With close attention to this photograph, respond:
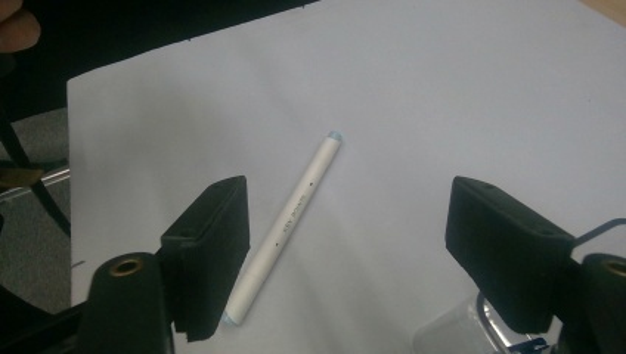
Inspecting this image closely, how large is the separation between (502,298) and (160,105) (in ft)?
0.97

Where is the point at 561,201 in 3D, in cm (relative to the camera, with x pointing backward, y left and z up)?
(-21.1, -16.5, -1.6)

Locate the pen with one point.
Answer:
[291, 221]

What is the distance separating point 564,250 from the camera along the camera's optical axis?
0.211 ft

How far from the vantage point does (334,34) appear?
0.33 meters

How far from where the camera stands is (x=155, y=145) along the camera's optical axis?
10.37 inches

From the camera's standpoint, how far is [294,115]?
10.63 inches

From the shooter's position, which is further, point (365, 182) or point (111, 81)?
point (111, 81)

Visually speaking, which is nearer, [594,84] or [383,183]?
[383,183]

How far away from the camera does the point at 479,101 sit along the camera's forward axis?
0.26 meters

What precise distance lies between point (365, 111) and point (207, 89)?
146mm

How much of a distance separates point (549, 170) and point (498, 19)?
18.1 centimetres

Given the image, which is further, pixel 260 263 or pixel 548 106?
pixel 548 106

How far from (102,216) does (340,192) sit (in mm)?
173

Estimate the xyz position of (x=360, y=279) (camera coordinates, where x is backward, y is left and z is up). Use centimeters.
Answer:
(-19.5, -2.9, -6.2)

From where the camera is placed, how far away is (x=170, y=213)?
228mm

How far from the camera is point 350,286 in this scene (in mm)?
193

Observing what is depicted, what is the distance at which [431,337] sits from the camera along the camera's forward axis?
0.17 metres
